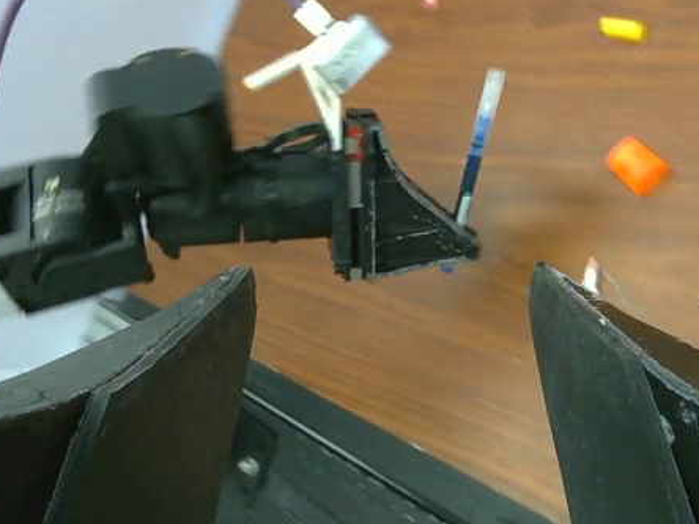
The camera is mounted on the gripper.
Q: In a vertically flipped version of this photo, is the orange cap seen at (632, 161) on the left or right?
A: right
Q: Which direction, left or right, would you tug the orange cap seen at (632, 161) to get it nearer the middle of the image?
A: left
